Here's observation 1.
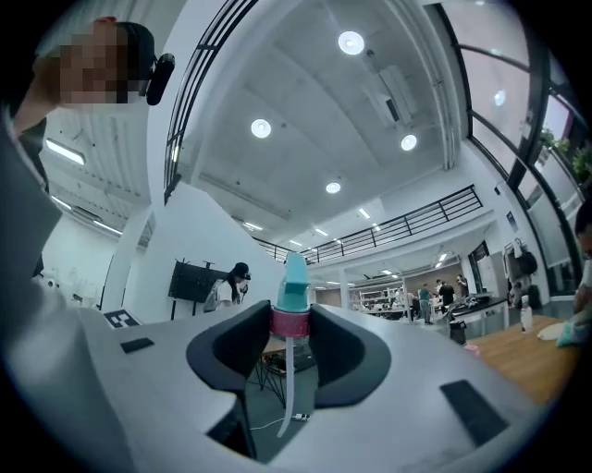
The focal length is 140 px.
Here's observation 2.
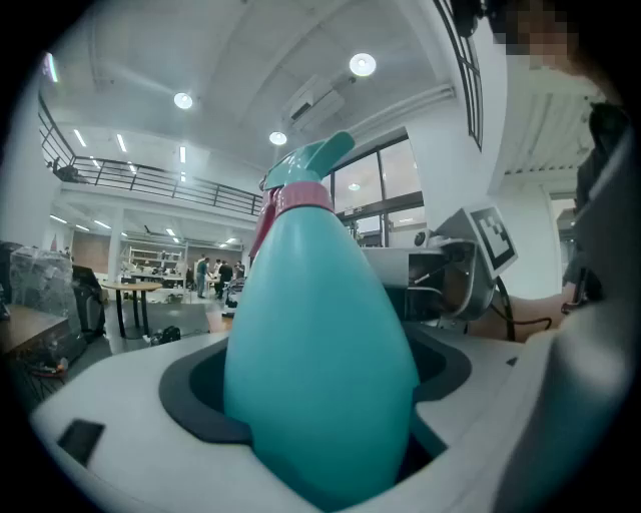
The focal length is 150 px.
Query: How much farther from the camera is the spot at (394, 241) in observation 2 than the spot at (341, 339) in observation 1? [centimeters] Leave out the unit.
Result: 280.0
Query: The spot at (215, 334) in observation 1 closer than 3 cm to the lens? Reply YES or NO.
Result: NO
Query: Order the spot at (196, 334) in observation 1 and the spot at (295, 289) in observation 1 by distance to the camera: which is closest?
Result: spot at (196, 334) in observation 1
